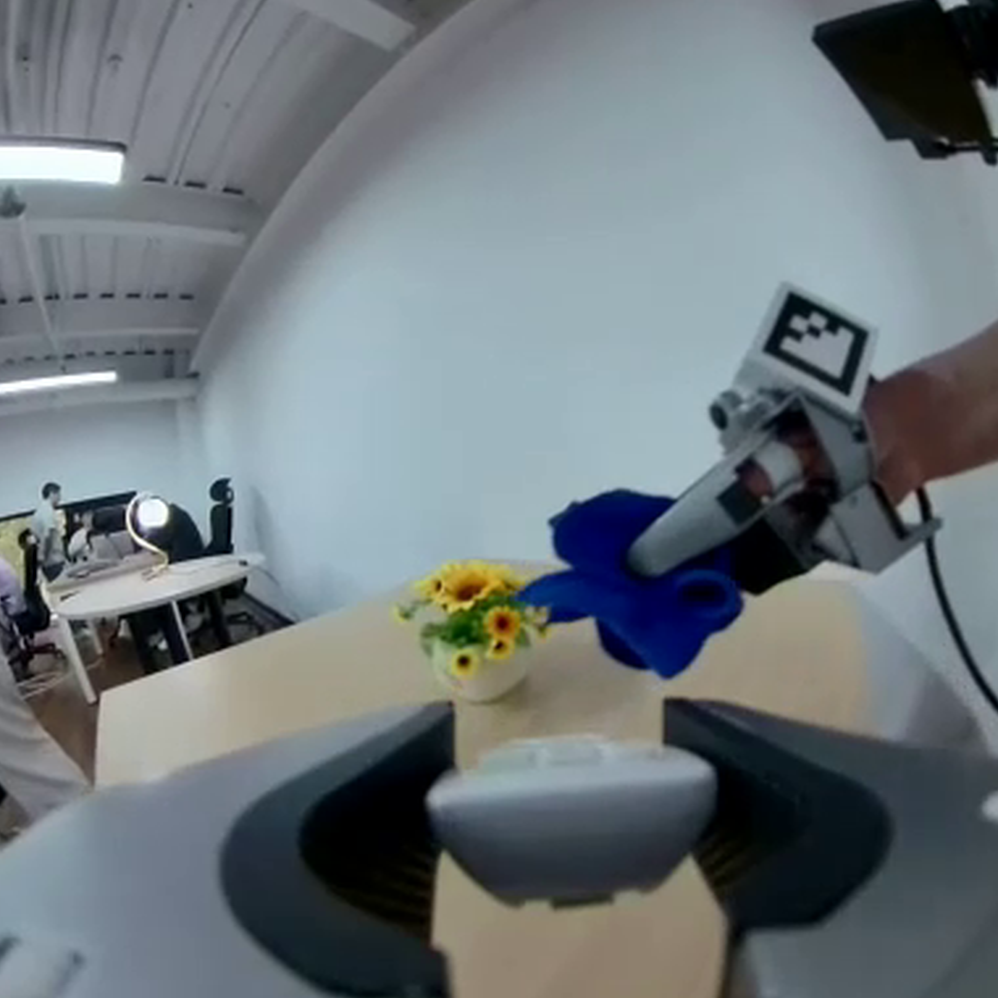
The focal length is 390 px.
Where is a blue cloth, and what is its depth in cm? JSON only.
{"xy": [650, 623], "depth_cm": 18.9}
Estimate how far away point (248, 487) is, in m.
2.587
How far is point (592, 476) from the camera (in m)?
0.934
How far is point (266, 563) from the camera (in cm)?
264.8
